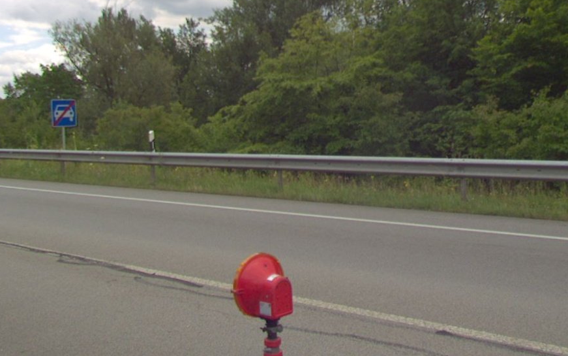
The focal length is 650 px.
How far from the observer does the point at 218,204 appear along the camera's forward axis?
12109 millimetres

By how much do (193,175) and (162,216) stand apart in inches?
216

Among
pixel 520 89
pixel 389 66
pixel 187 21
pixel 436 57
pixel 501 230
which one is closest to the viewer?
pixel 501 230

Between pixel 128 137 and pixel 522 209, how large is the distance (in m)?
15.5

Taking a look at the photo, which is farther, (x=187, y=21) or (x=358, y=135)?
(x=187, y=21)

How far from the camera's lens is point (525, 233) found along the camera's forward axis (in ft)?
26.9

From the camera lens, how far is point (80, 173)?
17644 mm

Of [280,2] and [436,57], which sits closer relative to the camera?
[436,57]

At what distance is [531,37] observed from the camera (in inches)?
595

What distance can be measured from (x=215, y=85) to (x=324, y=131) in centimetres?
4958

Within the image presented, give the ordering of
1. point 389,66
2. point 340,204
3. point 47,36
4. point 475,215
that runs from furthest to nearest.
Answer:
point 47,36 > point 389,66 > point 340,204 > point 475,215

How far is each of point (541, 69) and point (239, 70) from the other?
4866 centimetres

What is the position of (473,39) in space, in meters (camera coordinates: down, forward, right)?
(-3.90, 18.45, 5.50)

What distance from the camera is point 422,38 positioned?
18.7 meters

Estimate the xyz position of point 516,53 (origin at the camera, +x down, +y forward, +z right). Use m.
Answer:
(-3.09, 16.29, 5.99)

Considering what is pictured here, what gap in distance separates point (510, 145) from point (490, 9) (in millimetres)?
5959

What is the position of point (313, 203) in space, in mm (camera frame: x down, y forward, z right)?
(438, 11782, 555)

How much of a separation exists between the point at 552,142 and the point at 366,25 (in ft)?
36.0

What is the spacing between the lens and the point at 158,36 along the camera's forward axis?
72798 mm

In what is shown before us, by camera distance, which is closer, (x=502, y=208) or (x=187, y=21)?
(x=502, y=208)

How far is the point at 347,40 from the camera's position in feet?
62.6

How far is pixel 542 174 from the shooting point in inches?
388

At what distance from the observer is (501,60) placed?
51.1ft
